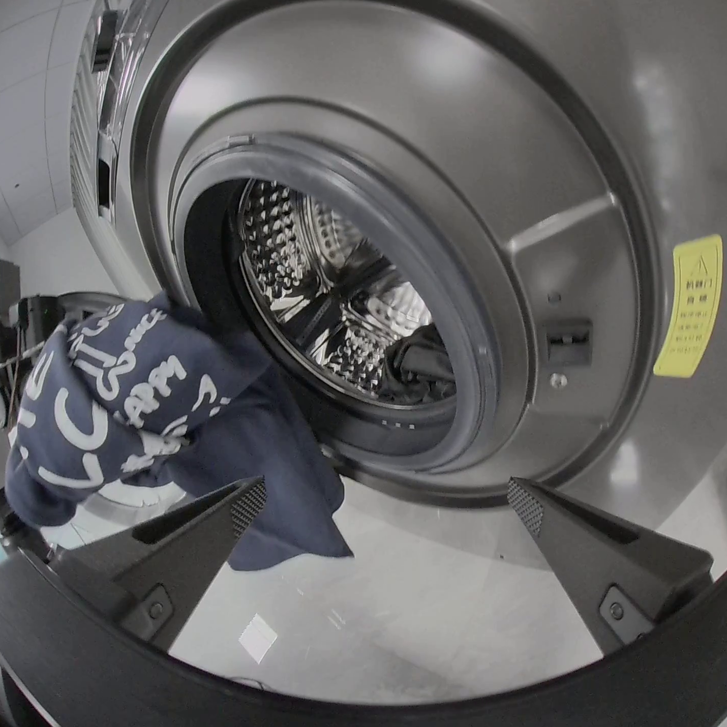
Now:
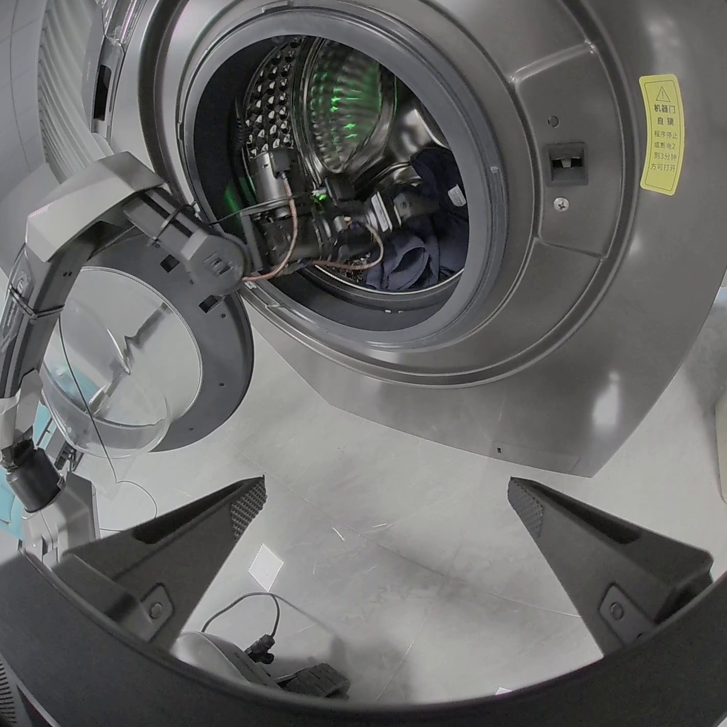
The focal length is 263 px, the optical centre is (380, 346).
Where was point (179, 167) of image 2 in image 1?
[177, 273]
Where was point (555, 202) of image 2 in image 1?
[552, 378]
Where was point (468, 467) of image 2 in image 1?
[471, 568]
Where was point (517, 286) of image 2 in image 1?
[509, 442]
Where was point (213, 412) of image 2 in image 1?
hidden
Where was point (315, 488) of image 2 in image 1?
[310, 580]
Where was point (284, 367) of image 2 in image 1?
hidden
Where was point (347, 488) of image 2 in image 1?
[343, 584]
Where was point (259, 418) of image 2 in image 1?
hidden
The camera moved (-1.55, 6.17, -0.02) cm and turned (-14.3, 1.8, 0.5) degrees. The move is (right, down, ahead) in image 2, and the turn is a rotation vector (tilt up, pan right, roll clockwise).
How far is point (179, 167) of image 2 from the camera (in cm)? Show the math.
Match in image 1: (177, 273)
Lens distortion: too large to triangulate
Estimated depth ≈ 21.8 cm
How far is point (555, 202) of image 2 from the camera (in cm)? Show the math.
Match in image 1: (552, 378)
Lens distortion: too large to triangulate
Estimated depth ≈ 11.0 cm
